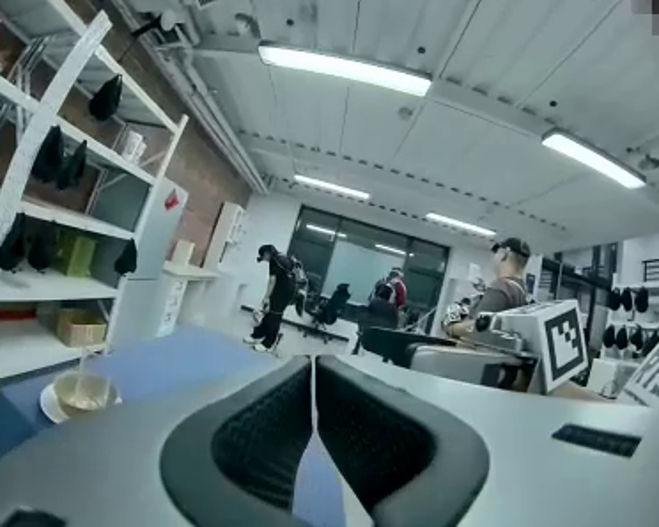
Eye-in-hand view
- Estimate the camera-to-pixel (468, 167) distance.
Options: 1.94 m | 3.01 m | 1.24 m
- 3.01 m
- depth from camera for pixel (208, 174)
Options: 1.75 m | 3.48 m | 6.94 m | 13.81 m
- 3.48 m
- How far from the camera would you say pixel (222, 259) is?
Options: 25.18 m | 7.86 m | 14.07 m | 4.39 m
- 4.39 m
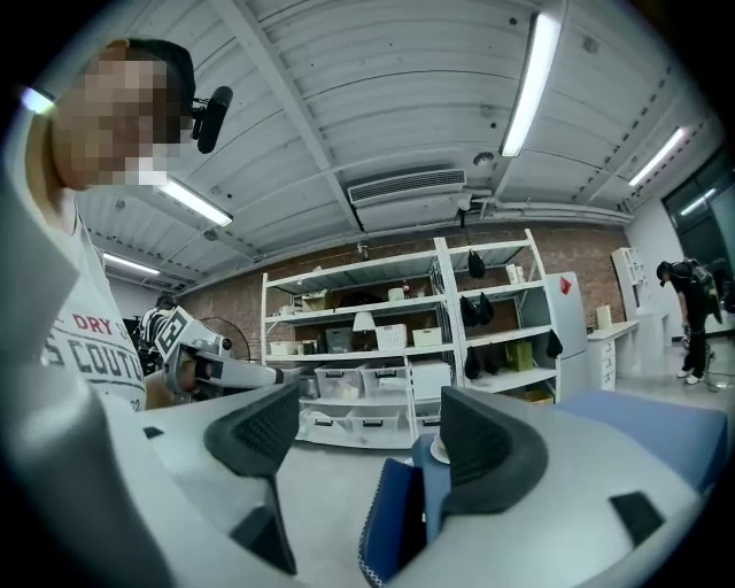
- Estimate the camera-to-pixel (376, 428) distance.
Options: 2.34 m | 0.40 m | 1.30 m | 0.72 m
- 1.30 m
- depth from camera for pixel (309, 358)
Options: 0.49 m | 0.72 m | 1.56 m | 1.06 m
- 1.56 m
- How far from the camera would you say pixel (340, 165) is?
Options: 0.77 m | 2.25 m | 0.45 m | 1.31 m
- 1.31 m
